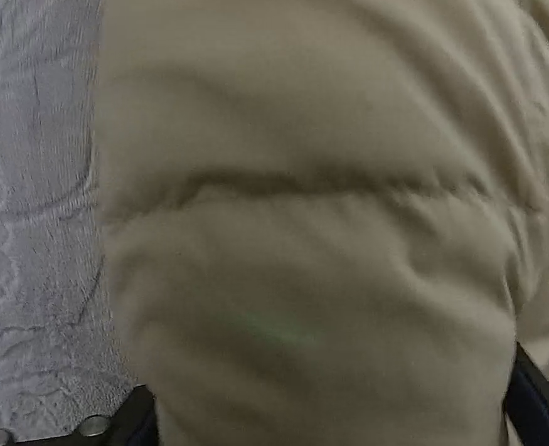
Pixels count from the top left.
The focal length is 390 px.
From this vantage point, how far off is point [24, 243]?
Options: 93 millimeters | 150 millimeters
150 millimeters
Need depth of the folded beige quilted puffer jacket at [320, 211] from the camera.
Options: 78 millimeters | 27 millimeters | 38 millimeters | 54 millimeters
78 millimeters
Quick check: how far is the folded beige quilted puffer jacket at [320, 211] from point [56, 374]?
Options: 87 millimeters | 47 millimeters | 164 millimeters | 25 millimeters
164 millimeters
